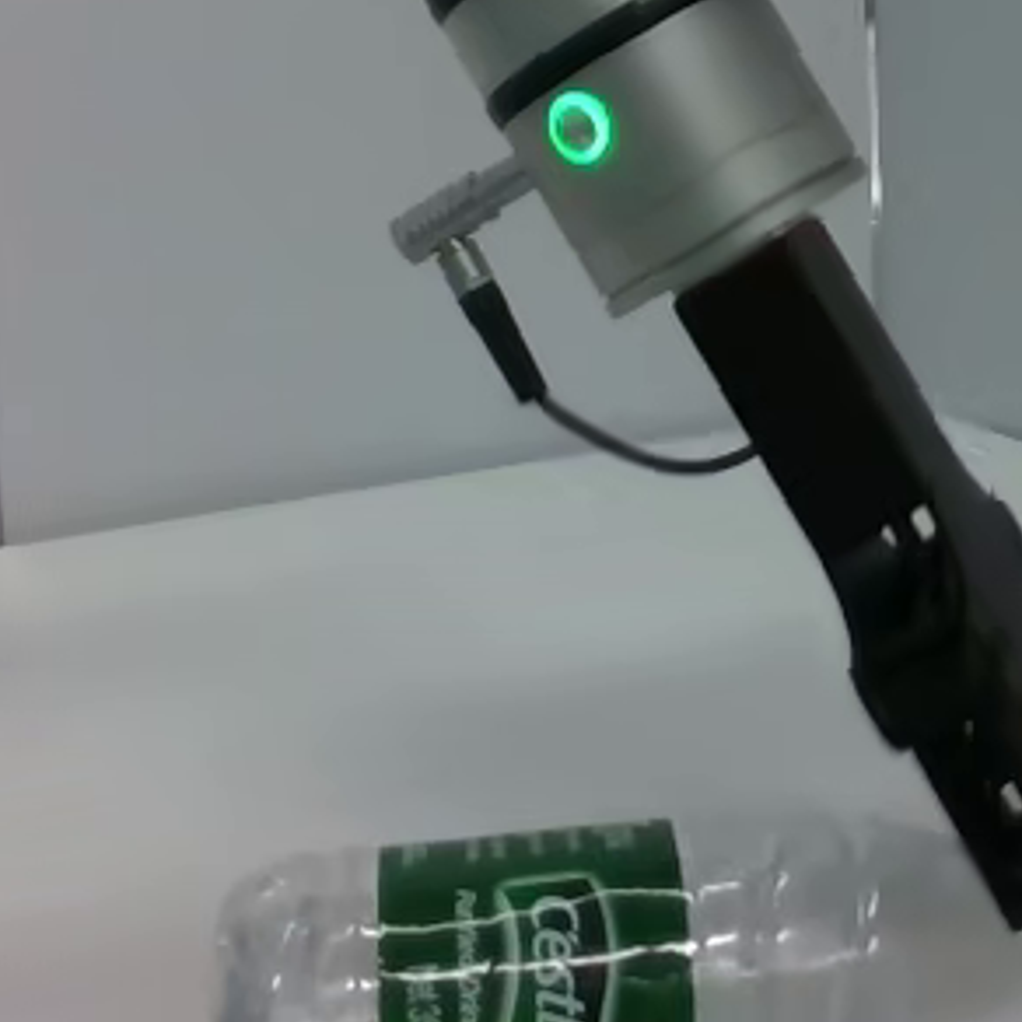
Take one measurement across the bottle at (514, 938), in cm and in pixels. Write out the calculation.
Physical size: about 14.5 cm
Edges: (222, 938), (1016, 938)
Apparent size = 1016 - 222 = 794 px
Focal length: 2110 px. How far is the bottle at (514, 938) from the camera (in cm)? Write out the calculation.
Distance = focal length * physical size / apparent size = 2110 * 14.5 / 794 = 38.5 cm
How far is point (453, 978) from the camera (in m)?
0.36
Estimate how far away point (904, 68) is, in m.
0.98
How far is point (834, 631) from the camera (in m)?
0.69
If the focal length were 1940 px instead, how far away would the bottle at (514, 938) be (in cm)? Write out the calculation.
Distance = focal length * physical size / apparent size = 1940 * 14.5 / 794 = 35.4 cm
